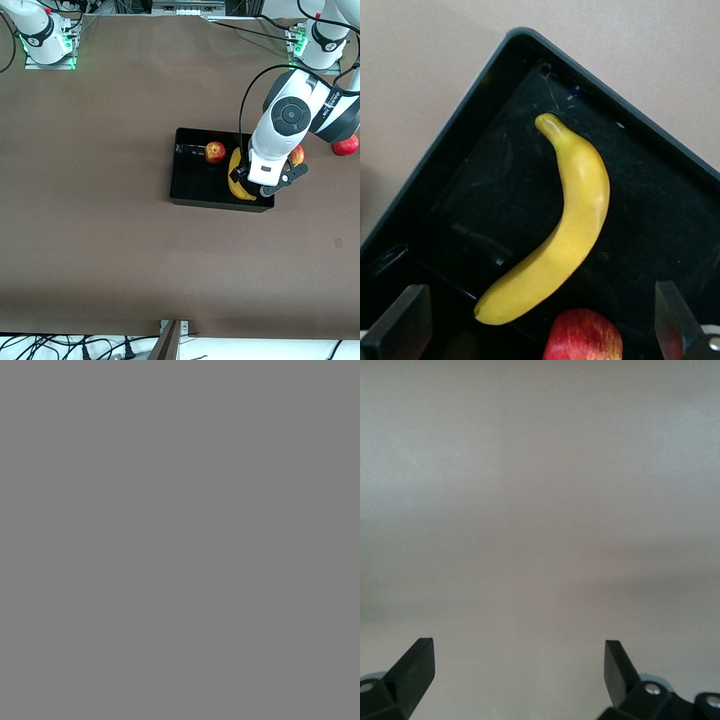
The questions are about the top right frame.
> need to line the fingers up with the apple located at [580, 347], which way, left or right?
right
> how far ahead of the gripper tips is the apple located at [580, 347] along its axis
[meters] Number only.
0.122
